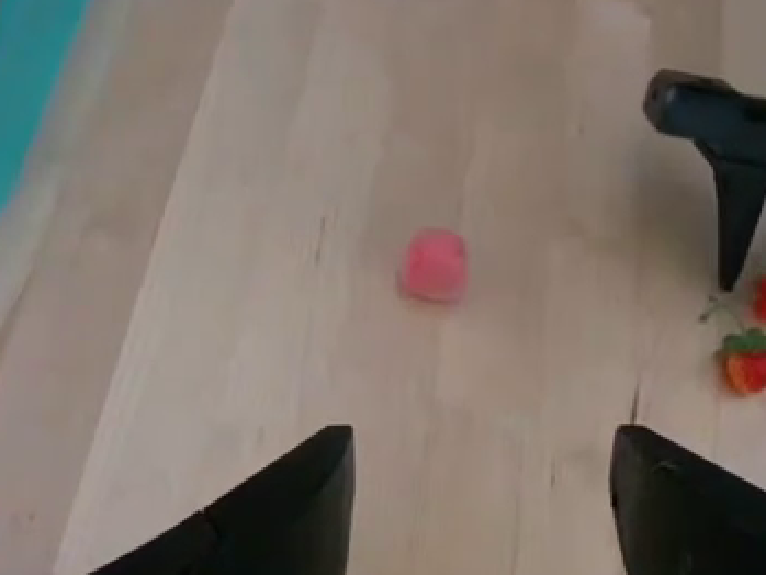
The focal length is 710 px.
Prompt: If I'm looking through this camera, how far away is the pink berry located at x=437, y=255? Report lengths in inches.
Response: About 12.7 inches

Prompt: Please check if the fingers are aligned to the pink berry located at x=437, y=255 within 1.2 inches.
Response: Yes

